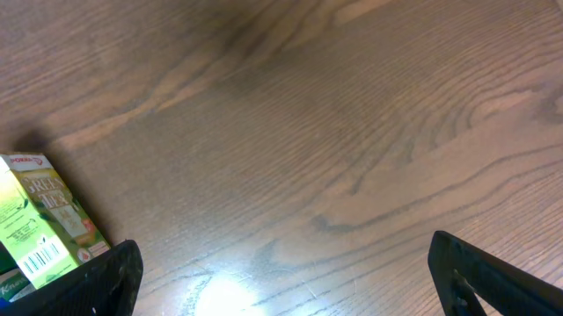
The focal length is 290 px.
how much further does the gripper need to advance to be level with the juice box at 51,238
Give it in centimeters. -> 11.3 centimeters from the fingertips.
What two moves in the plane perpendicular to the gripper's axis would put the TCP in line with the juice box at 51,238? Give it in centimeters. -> Go 19.0 centimeters to the left and 8.9 centimeters down.
